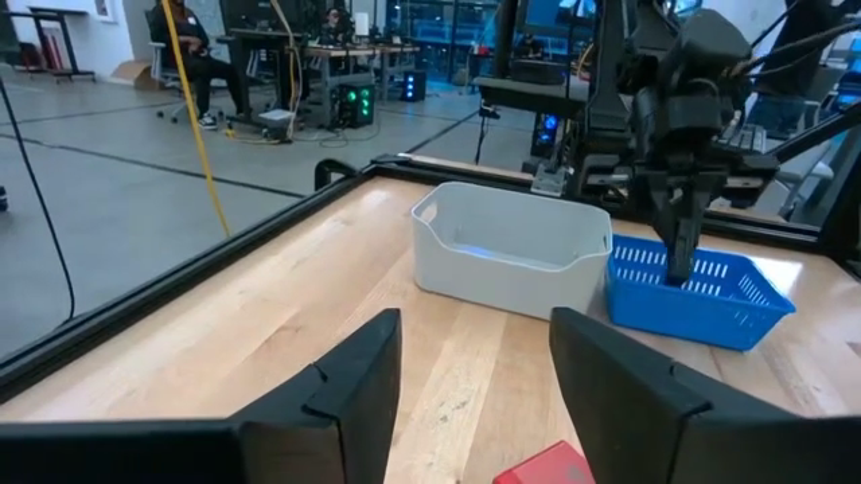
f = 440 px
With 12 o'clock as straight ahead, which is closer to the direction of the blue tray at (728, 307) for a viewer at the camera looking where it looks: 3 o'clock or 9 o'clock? 3 o'clock
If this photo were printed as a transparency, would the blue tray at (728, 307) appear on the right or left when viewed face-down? left
